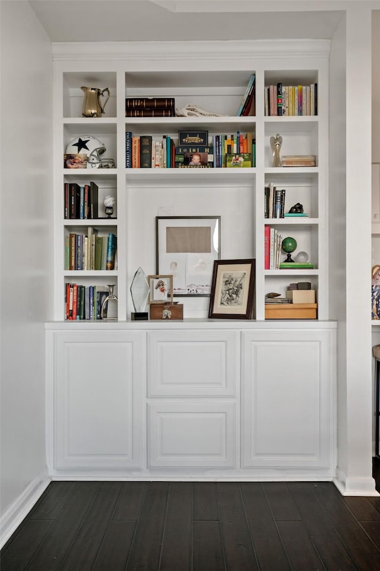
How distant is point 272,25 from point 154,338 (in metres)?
1.96

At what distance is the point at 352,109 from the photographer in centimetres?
284

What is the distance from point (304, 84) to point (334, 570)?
9.44ft

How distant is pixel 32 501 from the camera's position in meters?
2.67

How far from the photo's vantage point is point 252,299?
321cm

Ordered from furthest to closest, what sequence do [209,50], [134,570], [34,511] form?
[209,50], [34,511], [134,570]

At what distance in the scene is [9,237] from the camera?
96.0 inches

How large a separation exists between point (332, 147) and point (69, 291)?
1883mm

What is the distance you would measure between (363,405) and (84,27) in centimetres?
272

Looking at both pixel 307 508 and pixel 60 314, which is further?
pixel 60 314

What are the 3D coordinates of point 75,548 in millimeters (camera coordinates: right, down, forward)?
(-507, 1156, 2229)

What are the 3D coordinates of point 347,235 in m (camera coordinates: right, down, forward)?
(0.89, -0.28, 2.85)

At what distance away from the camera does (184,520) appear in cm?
249

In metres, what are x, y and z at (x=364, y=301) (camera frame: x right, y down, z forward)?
(0.98, 0.09, 2.85)

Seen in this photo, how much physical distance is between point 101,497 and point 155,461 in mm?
388

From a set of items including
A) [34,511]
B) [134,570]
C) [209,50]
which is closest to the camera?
[134,570]

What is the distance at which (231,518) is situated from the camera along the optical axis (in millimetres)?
2516

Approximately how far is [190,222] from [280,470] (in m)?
1.71

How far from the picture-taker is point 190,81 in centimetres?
335

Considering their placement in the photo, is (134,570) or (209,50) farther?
(209,50)

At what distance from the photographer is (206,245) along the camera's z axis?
3.52m

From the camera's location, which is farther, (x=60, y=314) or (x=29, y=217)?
(x=60, y=314)

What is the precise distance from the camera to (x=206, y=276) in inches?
138
